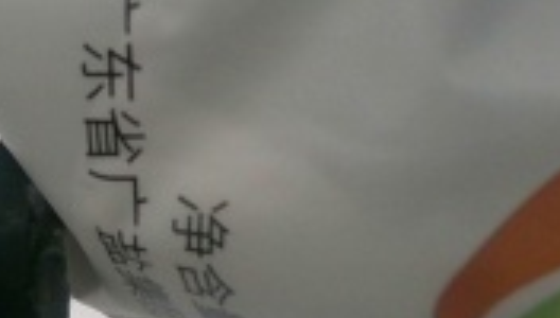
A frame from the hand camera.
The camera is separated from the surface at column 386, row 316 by 0.068 m.
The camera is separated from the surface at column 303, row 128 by 0.063 m.
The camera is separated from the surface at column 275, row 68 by 0.063 m.
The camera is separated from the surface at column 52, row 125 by 0.068 m.
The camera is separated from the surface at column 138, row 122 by 0.066 m.
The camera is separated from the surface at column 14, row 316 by 0.074 m.
